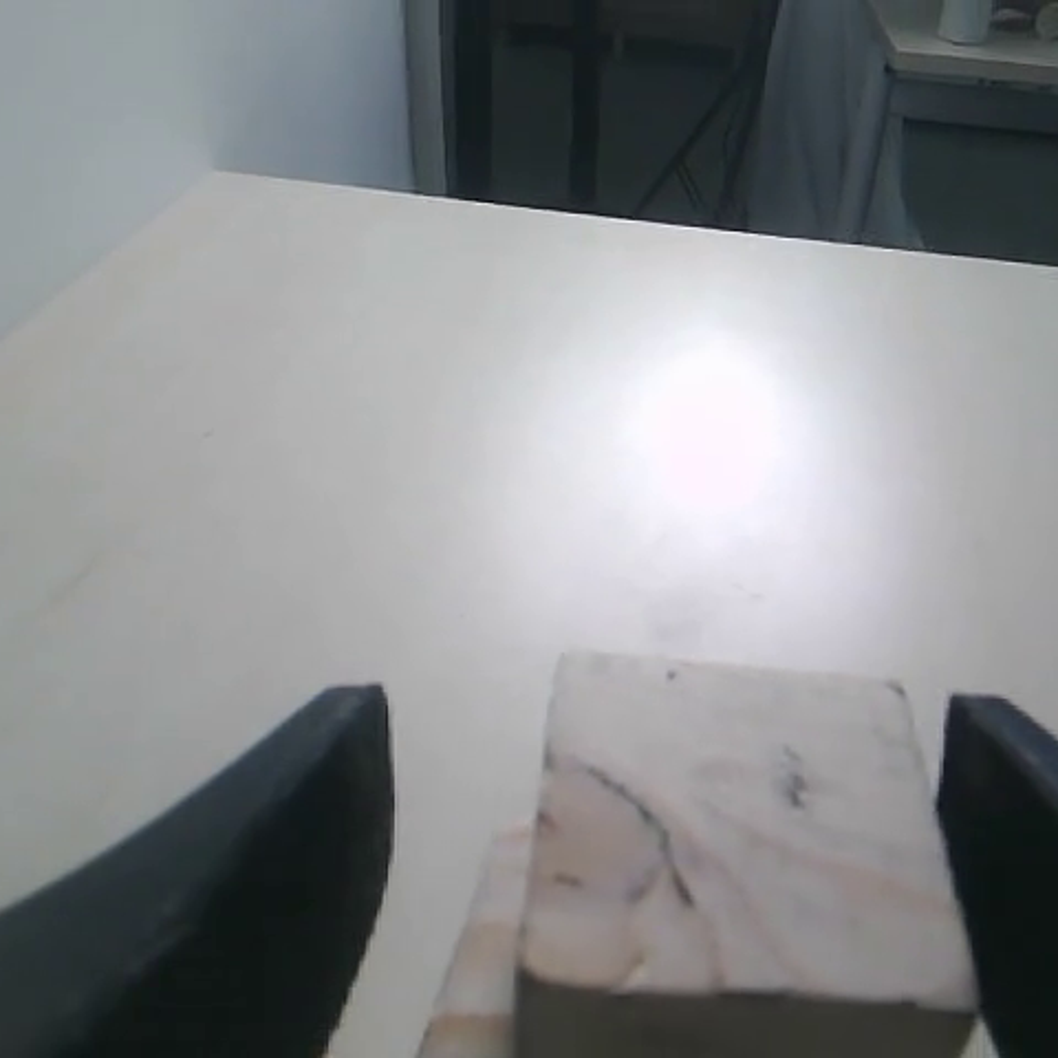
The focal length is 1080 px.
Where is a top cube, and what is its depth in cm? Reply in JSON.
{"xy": [726, 836], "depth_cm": 10.2}
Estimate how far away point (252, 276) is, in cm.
69.3
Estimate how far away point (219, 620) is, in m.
0.440
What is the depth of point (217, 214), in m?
0.765
